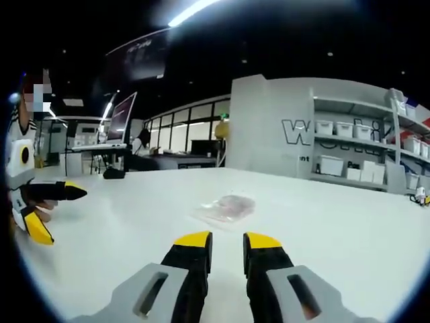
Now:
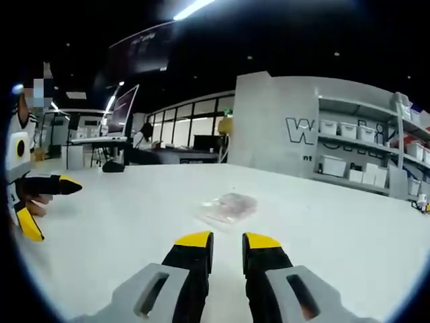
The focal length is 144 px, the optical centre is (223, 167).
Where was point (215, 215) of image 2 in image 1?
[214, 216]
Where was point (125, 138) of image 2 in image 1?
[124, 145]
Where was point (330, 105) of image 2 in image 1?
[326, 105]
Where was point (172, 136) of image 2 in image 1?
[169, 142]
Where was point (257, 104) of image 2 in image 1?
[253, 107]
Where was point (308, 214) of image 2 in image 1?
[305, 212]
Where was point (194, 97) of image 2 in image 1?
[190, 102]
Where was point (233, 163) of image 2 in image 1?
[231, 166]
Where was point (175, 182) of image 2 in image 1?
[175, 187]
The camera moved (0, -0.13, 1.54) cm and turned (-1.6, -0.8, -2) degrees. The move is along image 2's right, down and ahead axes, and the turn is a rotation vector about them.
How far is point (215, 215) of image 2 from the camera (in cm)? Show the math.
Same point in image 1: (214, 216)
Lens distortion: small
Corrected for the turn = (214, 216) rotated by (1.6, 0.8, 2) degrees = (214, 211)
Shift in y = 211 - 215 = -4 px, too small to triangulate
Depth ≈ 24.5 cm
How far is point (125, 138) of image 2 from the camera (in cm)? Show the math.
Same point in image 1: (124, 145)
Lens distortion: too large to triangulate
Depth ≈ 49.1 cm
